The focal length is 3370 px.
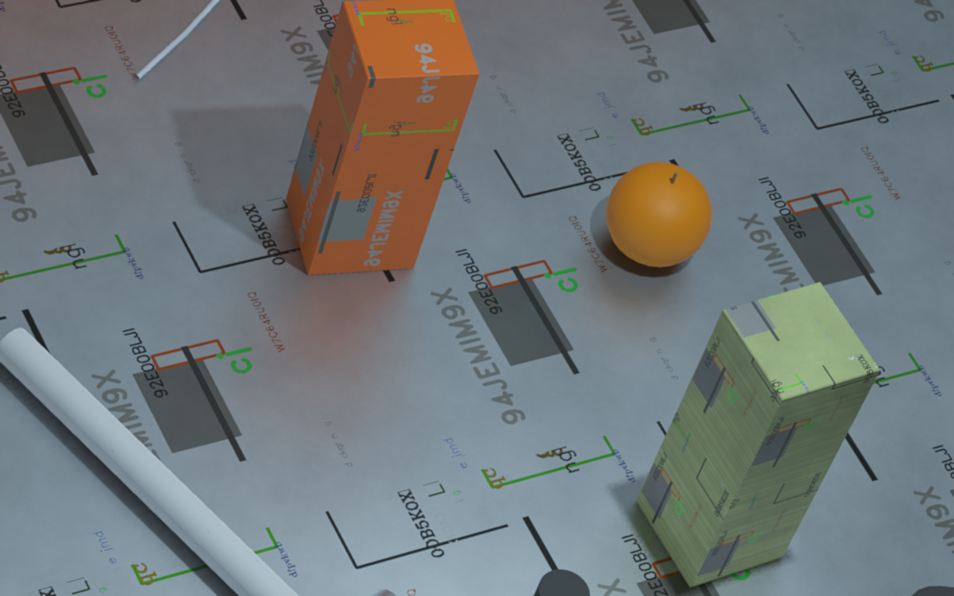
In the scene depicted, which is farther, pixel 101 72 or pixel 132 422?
pixel 101 72

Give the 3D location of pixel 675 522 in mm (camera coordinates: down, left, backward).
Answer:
(142, -125, -2127)

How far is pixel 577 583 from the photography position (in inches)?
74.98

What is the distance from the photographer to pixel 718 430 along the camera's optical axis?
205.5 centimetres

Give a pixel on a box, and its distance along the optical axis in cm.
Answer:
(756, 433), 201.8 cm

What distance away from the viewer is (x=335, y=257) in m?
2.214

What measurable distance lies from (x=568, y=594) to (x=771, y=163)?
57.5 centimetres

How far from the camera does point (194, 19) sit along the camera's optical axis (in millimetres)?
2340

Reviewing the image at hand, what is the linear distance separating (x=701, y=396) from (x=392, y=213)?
0.259 m

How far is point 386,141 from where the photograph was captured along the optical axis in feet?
6.993

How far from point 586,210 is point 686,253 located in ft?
0.284

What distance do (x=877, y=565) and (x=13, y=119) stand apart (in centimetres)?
64.2

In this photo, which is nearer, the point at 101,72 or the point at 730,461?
the point at 730,461

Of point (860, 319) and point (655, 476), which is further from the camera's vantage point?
point (860, 319)

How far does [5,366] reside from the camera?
2118mm

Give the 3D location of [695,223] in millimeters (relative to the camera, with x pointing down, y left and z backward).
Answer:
(-50, -146, -2258)

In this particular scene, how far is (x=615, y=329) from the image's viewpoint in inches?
88.74

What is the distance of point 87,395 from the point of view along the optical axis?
2.088m
